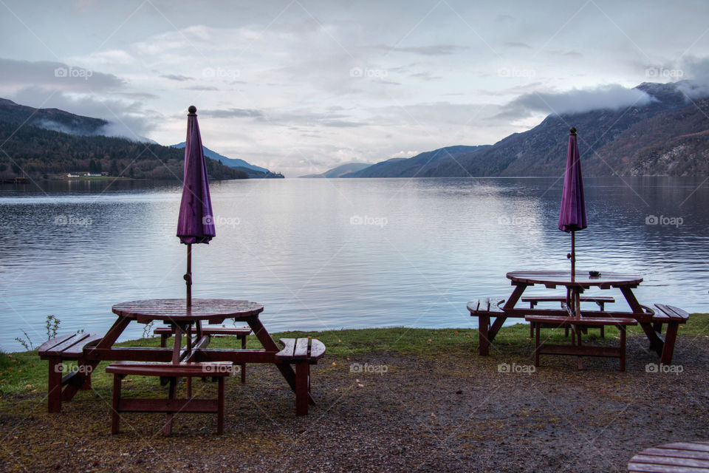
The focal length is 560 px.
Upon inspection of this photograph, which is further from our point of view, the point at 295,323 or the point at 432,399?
the point at 295,323

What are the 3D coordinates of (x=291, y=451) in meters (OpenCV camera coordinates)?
(-0.65, 2.22, 5.75)

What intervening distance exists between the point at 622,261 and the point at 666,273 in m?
3.02

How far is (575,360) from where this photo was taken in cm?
986

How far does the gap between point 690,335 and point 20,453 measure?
1202cm

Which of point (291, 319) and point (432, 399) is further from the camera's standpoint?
point (291, 319)

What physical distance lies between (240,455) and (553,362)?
6.13 metres

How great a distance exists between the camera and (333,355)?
10.2 meters

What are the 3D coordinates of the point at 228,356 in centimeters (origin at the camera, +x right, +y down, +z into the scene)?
(-164, 156, 725)

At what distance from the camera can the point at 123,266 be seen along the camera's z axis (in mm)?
27469

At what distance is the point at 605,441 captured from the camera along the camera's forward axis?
6035 millimetres

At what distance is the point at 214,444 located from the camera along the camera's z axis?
5949 millimetres

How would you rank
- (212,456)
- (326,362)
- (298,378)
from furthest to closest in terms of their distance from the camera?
(326,362)
(298,378)
(212,456)

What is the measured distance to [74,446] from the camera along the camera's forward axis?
586cm

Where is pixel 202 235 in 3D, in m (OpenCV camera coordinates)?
(-1.91, -0.01, 7.03)

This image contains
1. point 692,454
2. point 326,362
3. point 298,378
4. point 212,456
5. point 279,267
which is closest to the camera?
point 692,454

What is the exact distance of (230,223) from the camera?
52.4 metres

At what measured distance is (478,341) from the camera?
35.7 feet

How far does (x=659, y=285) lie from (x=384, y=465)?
65.6ft

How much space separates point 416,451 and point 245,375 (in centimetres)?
358

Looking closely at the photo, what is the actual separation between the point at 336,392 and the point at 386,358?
7.43ft

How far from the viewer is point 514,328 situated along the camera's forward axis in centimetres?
1354

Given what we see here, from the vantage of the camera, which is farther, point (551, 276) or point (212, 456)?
point (551, 276)
